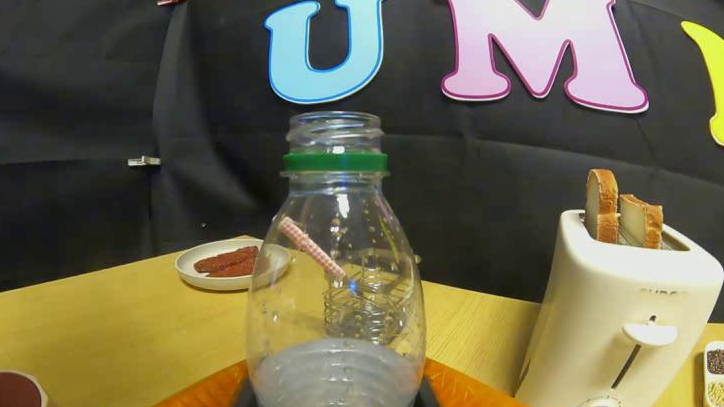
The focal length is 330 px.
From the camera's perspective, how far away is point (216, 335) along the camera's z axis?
31.4 cm

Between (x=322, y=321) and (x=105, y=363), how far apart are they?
319 millimetres

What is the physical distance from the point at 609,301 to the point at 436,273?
43.2 centimetres

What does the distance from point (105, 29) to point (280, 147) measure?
866 mm

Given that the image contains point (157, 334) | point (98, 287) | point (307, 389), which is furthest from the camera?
point (98, 287)

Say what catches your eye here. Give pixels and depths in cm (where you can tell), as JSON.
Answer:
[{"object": "toaster", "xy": [616, 318]}, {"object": "striped straw", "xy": [310, 245], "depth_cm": 9.1}, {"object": "clear cup", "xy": [370, 299]}, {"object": "small plate", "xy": [226, 282], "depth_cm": 44.0}, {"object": "bottle", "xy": [335, 324], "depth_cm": 8.7}]

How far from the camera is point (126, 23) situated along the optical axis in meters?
0.74

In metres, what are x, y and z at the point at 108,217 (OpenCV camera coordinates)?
(-0.803, 0.034, 0.817)

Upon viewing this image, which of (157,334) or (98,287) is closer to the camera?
(157,334)

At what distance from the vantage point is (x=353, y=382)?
0.09 meters

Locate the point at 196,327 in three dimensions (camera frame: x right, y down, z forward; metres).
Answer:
(-0.195, 0.166, 0.326)

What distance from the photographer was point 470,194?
0.50 metres

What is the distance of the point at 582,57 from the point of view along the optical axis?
36.6 centimetres

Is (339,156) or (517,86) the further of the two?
(517,86)

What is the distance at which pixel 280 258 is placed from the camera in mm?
93

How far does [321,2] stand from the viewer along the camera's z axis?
58.9cm

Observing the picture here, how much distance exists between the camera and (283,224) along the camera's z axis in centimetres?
9.5

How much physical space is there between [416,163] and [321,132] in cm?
45.8
